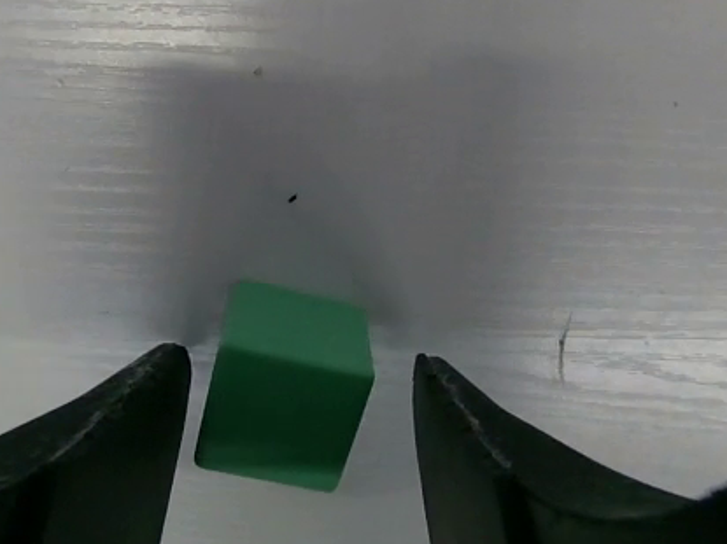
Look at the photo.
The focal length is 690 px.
> At what distance from the camera does the green cube at (x=284, y=408) appear? Answer in centimeters. Leave out the unit.
12.8
> If I'm looking through this camera, how far away is pixel (x=225, y=144)? Answer in centimeters. Leave out the unit.
13.8
> Which is further off, pixel (x=365, y=467) or pixel (x=35, y=165)?
pixel (x=365, y=467)
> From this vantage point, how far off is pixel (x=403, y=263)? Answer in centimeters. Leave out the unit.
15.1
> Is it pixel (x=633, y=369) or pixel (x=689, y=126) that's farther from the camera?
pixel (x=633, y=369)
> Checking: how far is pixel (x=608, y=223) from my camera right now? Answer in centimeters. Leave out the unit.
15.1
> Distance, pixel (x=225, y=144) to the green cube at (x=284, y=408)? Answer in centimeters. Leave out the unit.
5.4
